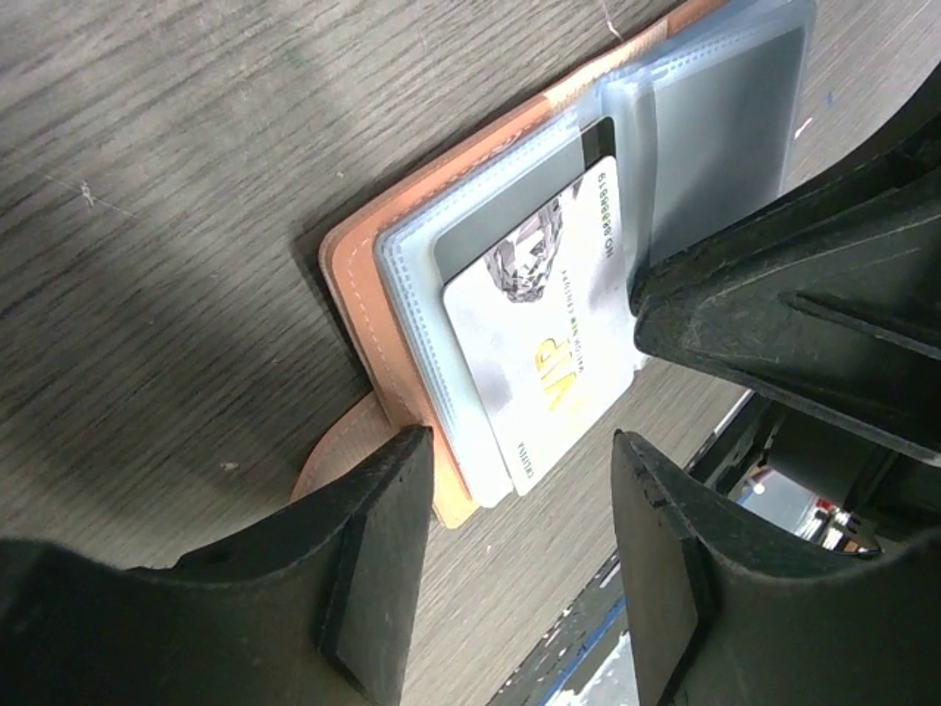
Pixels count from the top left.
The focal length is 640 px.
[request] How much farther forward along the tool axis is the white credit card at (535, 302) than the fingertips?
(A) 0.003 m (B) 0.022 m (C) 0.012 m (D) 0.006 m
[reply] B
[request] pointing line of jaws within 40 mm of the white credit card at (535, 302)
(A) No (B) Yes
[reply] B
